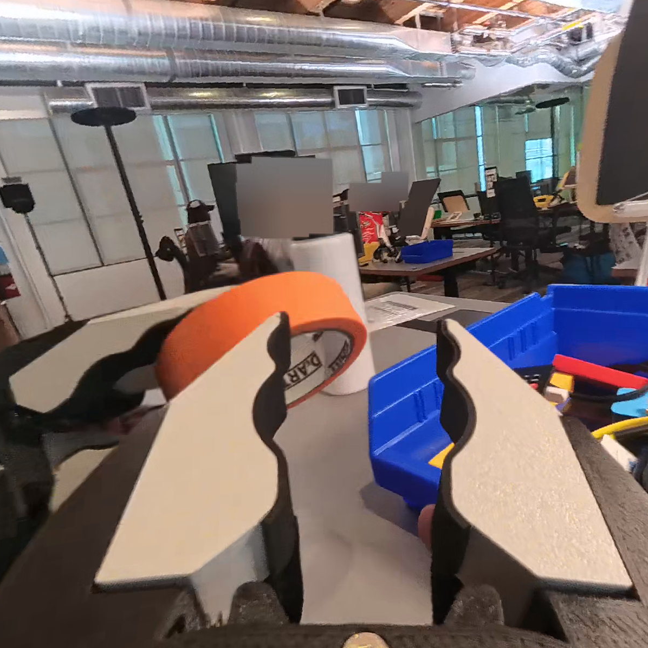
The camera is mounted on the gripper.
Estimate the true distance between the blue plastic bin at 635,319 and point 448,489. (Unit: inches) Just the number.
Answer:
16.6
Estimate the true distance between point 548,525 and point 13,303. (Unit: inches) Just the number.
Answer:
225.9
Estimate the true distance between point 213,376 and point 174,389. (Unit: inches) Just the number.
Answer:
3.1
Estimate the true distance between point 40,498 and point 376,253. (Unit: inches) Just the number.
Answer:
120.5
From where the camera stands, is point 40,498 or the blue plastic bin at 635,319 closer?
Answer:
point 40,498
Identify the one closer to the camera: point 13,303 or point 174,389.
Answer:
point 174,389
So how far away from us is point 548,525 in this picture? (Unit: inches) Just the number.
Answer:
2.5
